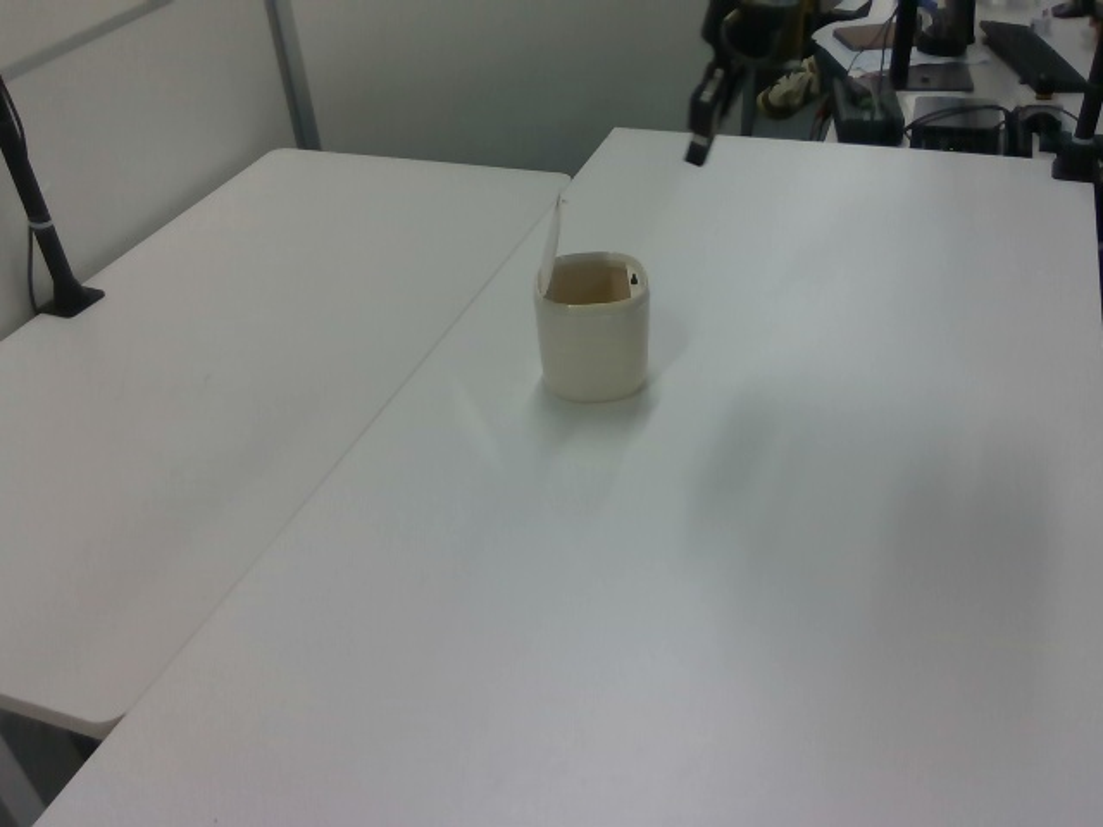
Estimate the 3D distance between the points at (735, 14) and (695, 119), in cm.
11.1
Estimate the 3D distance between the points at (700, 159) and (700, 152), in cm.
1.2
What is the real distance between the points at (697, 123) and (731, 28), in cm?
10.1
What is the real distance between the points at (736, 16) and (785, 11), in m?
0.052
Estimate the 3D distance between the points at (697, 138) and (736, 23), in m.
0.133
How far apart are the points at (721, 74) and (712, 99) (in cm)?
2.7
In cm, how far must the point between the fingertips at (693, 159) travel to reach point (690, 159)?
0.7
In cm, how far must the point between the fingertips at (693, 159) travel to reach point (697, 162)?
0.9
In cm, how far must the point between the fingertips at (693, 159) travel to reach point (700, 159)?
1.2
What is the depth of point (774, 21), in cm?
98.2
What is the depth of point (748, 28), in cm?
98.1
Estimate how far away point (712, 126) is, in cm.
104.7
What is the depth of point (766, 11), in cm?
99.4
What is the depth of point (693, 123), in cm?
105.6
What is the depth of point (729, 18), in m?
0.981
